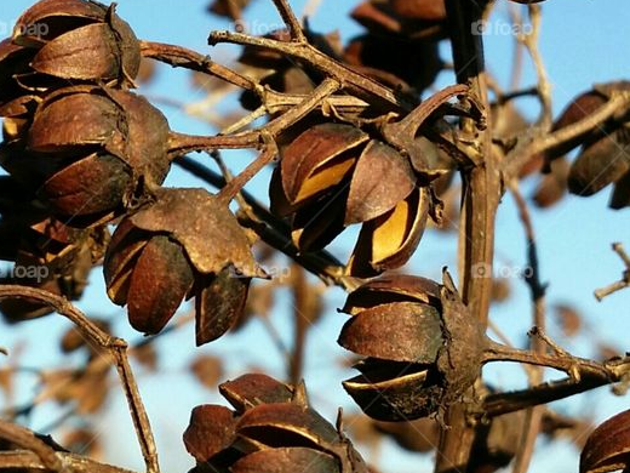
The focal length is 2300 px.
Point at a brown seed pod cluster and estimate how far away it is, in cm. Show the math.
Pixel: (64, 142)
Edges: (50, 288), (84, 1)
Size in the image = √((84 − 50)² + (288 − 1)²) = 289 px
Actual size ≈ 2.1 cm
Depth = focal length × actual size / size in the image = 2300 × 2.1 / 289 = 16.7 cm
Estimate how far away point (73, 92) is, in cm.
16.2
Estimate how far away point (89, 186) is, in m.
0.160
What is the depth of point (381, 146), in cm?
15.9
